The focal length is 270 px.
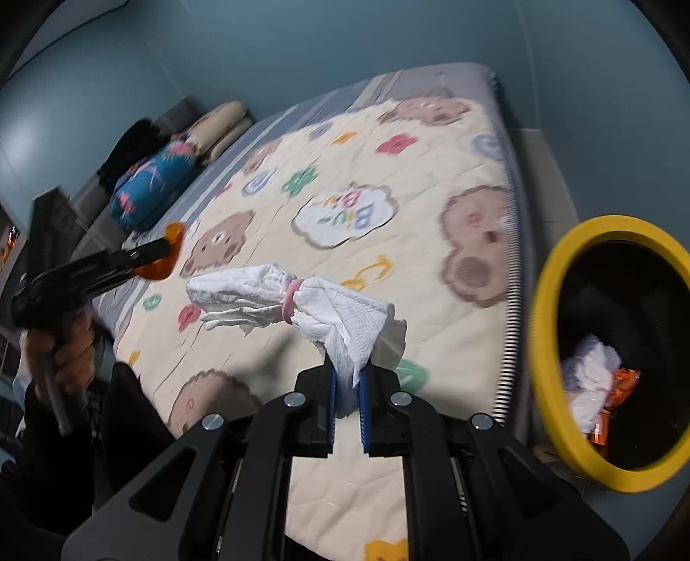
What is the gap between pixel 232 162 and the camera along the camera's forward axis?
122.6 cm

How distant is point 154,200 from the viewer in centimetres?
122.0

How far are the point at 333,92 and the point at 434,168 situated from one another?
1.51m

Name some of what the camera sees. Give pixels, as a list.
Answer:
- pink band (290, 299)
- orange wrapper (616, 396)

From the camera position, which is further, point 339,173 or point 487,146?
point 339,173

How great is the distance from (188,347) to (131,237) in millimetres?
1492

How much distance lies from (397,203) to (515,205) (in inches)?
6.70

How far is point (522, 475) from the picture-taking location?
4.4 cm

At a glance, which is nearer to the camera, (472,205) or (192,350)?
(472,205)

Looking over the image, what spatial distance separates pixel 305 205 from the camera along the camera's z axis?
1.594 ft

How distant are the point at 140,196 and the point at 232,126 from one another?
3.089 feet

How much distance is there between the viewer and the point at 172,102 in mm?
1697

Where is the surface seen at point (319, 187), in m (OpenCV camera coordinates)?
(-0.053, -0.183, 0.503)

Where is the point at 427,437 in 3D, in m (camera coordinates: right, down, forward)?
(0.023, 0.044, 0.062)

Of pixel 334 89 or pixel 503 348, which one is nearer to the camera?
pixel 503 348

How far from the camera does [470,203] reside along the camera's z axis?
0.31 meters

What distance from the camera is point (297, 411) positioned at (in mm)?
74

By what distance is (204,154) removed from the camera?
151.7cm
